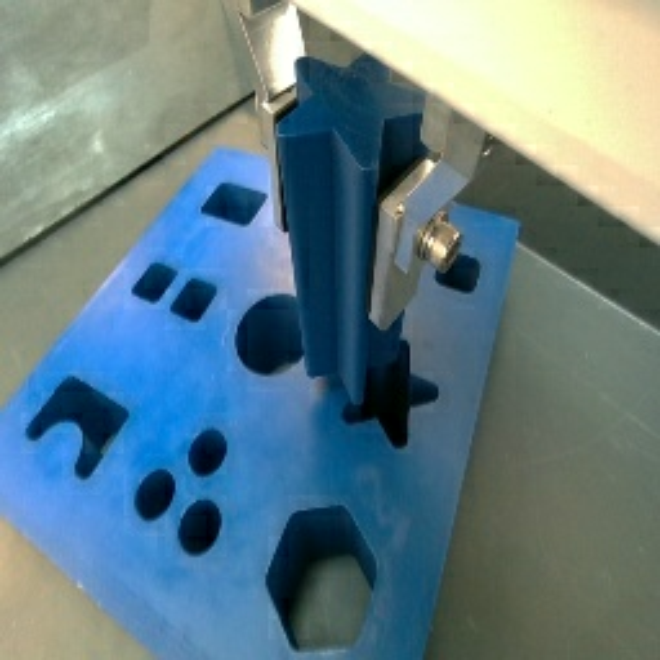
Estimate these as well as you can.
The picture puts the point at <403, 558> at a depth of 156 millimeters.
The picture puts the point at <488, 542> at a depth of 201 millimeters.
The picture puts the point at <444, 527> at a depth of 160 millimeters.
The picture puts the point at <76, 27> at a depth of 396 millimeters.
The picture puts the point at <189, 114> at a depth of 433 millimeters.
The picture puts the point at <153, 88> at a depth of 420 millimeters.
